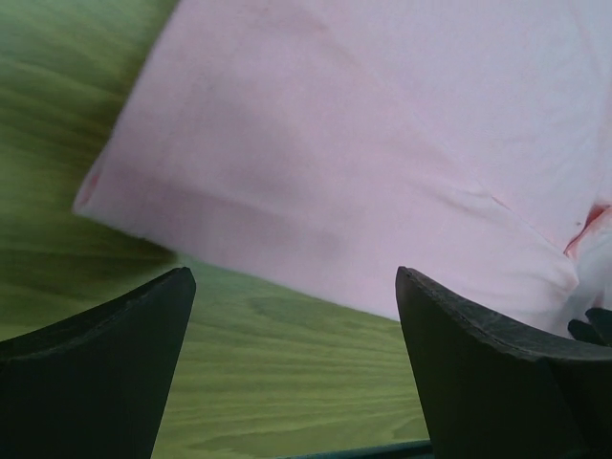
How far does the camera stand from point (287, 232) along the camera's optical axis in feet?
0.598

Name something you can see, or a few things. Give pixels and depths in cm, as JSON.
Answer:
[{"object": "shirt", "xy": [382, 143], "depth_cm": 19.1}]

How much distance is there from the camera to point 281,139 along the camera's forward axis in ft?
0.531

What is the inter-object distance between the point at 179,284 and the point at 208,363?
0.071 meters

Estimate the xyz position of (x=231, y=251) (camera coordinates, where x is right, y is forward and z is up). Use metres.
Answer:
(-0.035, 0.171, -0.007)

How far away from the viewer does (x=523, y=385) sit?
0.064m

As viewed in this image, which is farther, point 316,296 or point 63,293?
point 316,296

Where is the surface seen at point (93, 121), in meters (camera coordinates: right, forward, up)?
(-0.072, 0.124, 0.038)

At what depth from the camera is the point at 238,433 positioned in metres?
0.222

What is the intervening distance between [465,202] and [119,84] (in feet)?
0.684

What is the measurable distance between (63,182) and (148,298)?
5.4 centimetres

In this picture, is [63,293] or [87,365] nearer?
[87,365]

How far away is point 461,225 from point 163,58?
0.206 m

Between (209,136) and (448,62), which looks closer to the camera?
(209,136)

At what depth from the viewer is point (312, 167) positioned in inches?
6.90

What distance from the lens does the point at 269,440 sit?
23.9 cm

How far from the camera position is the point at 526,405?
0.209 feet

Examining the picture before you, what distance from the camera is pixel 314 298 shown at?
0.688 ft
